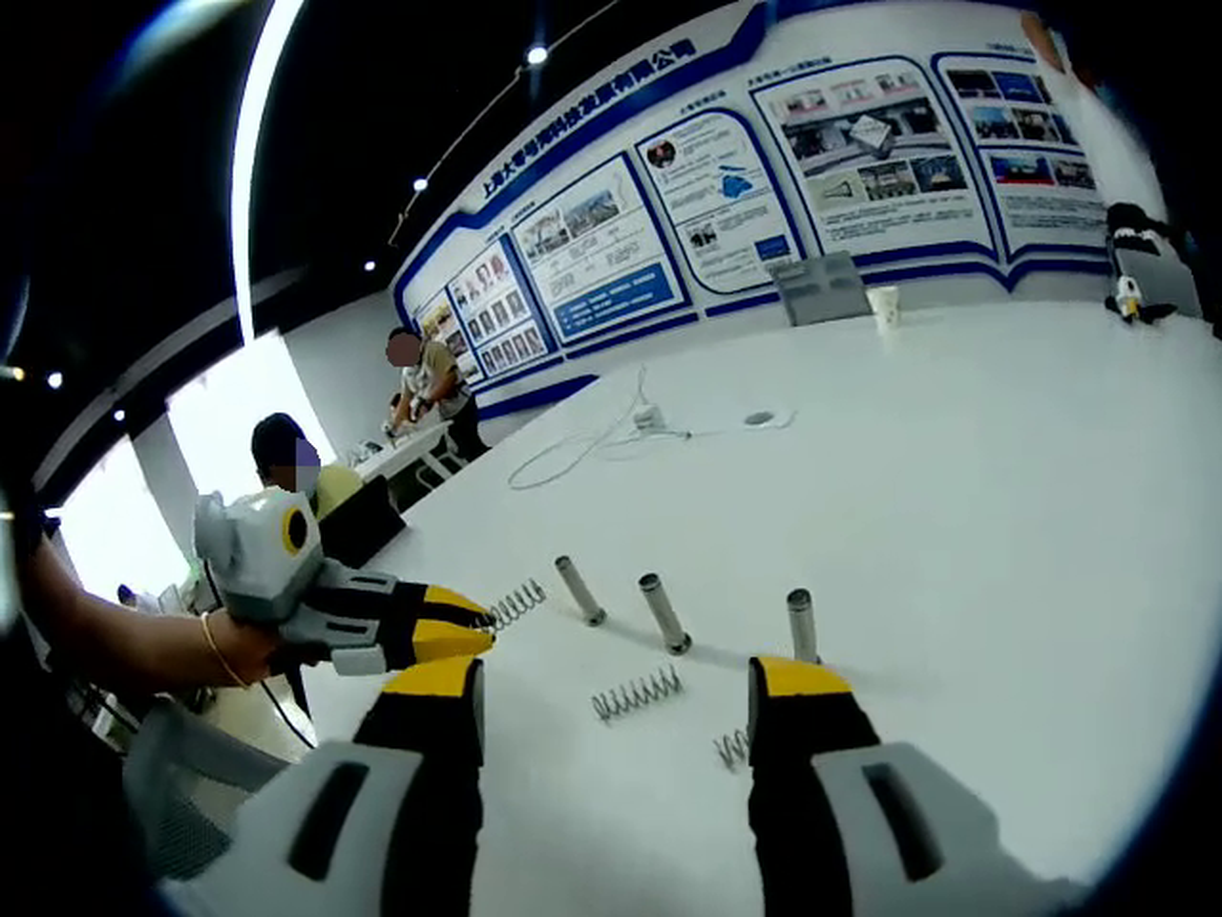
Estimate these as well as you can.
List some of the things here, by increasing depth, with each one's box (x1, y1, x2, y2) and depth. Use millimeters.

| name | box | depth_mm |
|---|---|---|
| metal cylindrical tube | [787, 588, 819, 663] | 156 |
| metal cylindrical tube | [638, 573, 691, 655] | 227 |
| metal cylindrical tube | [556, 556, 607, 627] | 280 |
| white power adapter | [632, 405, 666, 434] | 581 |
| white paper cup | [867, 287, 899, 332] | 612 |
| black laptop | [319, 476, 407, 567] | 619 |

